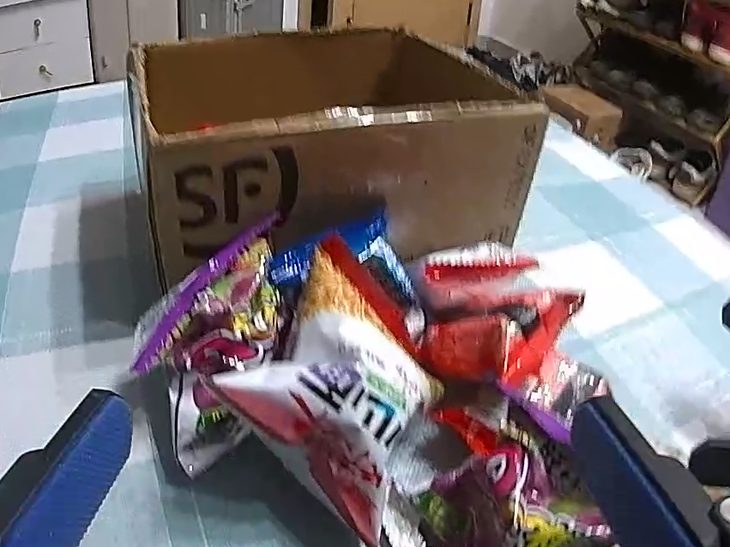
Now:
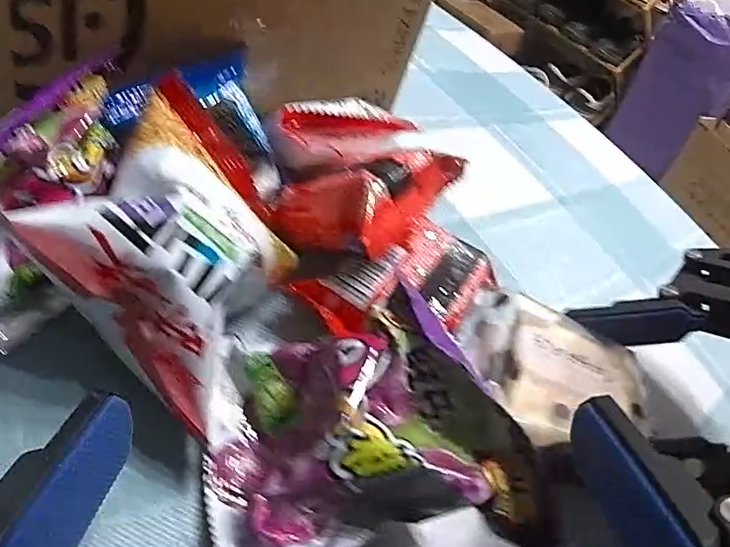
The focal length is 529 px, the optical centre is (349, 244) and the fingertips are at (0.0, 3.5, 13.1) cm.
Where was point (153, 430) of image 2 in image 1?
[326, 538]
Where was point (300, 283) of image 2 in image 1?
[447, 411]
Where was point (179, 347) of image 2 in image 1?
[361, 480]
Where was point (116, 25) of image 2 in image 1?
[272, 192]
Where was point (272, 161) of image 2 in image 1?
[417, 305]
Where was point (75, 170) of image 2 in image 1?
[255, 329]
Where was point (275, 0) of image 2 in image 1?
[408, 159]
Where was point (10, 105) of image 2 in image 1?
[184, 266]
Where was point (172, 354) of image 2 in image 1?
[355, 485]
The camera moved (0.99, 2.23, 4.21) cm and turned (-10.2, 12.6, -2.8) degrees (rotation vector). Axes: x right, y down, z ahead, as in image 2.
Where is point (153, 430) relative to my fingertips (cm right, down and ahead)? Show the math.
In image 1: (326, 538)
Lens distortion: too large to triangulate
Depth: about 17.6 cm
Right of the camera: about -7.2 cm
Down from the camera: about 6.9 cm
Offset = (right, down, depth) - fingertips = (-7.2, 6.9, 17.6) - (0.0, 3.5, 13.1) = (-7.2, 3.4, 4.5) cm
Would the fingertips close on that exact spot? no
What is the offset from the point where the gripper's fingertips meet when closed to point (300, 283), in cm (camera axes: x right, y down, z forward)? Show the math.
In image 1: (447, 411)
Lens distortion: too large to triangulate
Depth: about 21.2 cm
Right of the camera = (x - centre x) * depth / focal length = (300 - 349) * 21.2 / 529 = -2.0 cm
Down from the camera = (y - centre y) * depth / focal length = (283 - 244) * 21.2 / 529 = 1.6 cm
Offset = (right, down, depth) - fingertips = (-2.0, 1.6, 21.2) - (0.0, 3.5, 13.1) = (-2.0, -1.9, 8.1) cm
Would the fingertips close on that exact spot? no
